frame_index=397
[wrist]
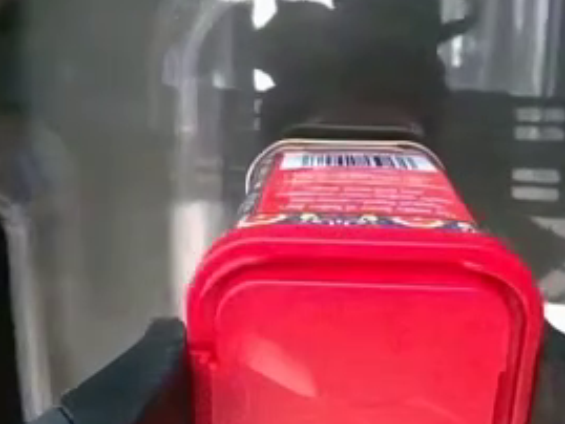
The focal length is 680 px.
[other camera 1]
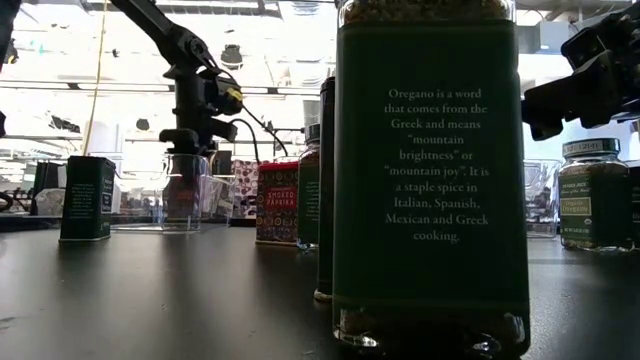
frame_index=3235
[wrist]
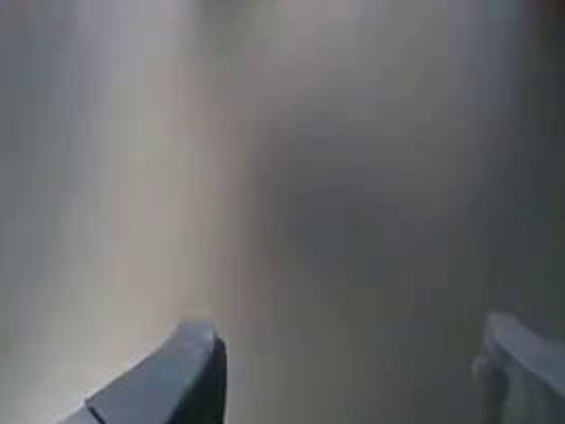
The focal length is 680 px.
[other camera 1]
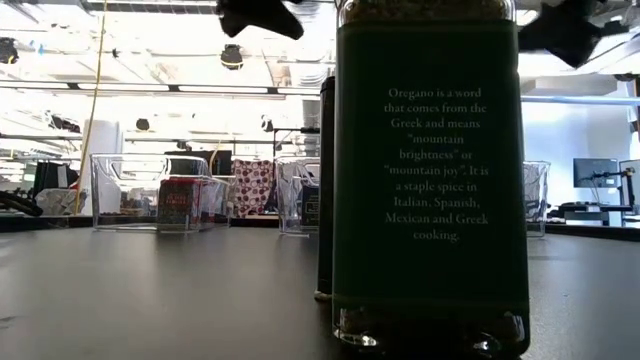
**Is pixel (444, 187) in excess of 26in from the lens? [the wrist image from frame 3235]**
No

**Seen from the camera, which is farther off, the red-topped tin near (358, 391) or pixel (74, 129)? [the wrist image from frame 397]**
Comparing the red-topped tin near (358, 391) with pixel (74, 129), the object at greater depth is pixel (74, 129).

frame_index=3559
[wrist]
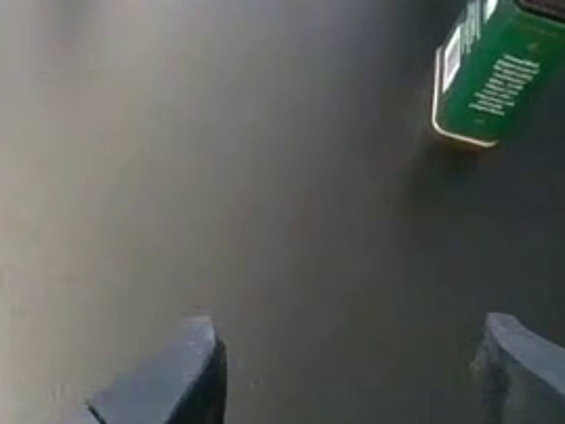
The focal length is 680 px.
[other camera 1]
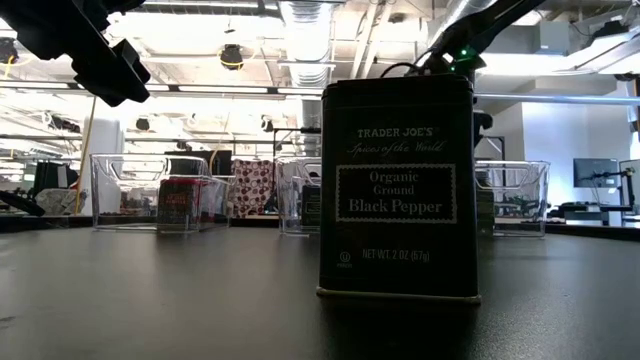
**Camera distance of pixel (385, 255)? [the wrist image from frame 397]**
The camera's distance to pixel (385, 255) comes out to 3.2in.

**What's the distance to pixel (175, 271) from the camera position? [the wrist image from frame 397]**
Seen from the camera, pixel (175, 271) lies at a depth of 7.5in.

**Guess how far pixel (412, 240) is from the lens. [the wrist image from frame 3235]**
Looking through the camera, pixel (412, 240) is about 13.2in away.

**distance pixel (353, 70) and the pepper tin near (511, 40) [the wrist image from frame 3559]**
The distance separating pixel (353, 70) and the pepper tin near (511, 40) is roughly 3.3in.

